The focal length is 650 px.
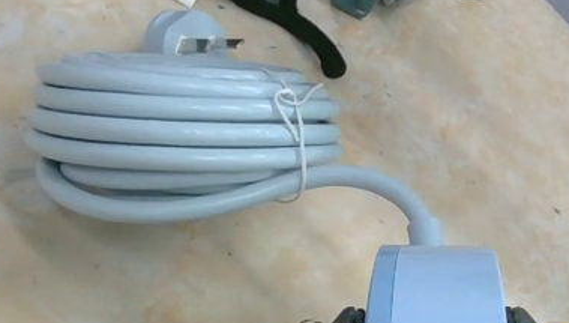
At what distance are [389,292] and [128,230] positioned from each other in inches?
6.51

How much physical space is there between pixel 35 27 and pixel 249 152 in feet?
0.499

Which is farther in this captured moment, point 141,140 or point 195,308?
point 195,308

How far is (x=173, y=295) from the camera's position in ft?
0.855

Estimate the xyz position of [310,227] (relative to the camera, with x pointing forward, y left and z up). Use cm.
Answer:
(31.3, -1.2, -3.1)

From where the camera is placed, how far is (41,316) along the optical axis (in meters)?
0.236

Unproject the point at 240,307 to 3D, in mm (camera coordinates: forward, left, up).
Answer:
(270, 17, -59)

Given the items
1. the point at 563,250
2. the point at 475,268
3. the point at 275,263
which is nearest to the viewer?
the point at 475,268

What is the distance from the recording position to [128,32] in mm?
341

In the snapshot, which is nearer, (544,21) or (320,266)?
(320,266)

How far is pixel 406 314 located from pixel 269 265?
0.173m

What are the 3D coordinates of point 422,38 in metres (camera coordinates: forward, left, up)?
(0.476, -0.101, 0.090)

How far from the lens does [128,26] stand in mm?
344

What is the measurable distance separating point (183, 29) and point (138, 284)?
130 millimetres

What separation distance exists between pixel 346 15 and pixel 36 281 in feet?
0.899

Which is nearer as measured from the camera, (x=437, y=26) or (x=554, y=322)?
(x=554, y=322)

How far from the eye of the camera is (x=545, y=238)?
15.60 inches

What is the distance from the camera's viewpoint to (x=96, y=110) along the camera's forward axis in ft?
0.690

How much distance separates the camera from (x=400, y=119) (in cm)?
40.0

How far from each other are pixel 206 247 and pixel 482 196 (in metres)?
0.191

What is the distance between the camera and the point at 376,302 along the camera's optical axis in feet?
0.409

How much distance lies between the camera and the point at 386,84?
418 millimetres

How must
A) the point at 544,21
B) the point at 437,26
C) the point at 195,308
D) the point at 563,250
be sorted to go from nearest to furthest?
the point at 195,308
the point at 563,250
the point at 437,26
the point at 544,21
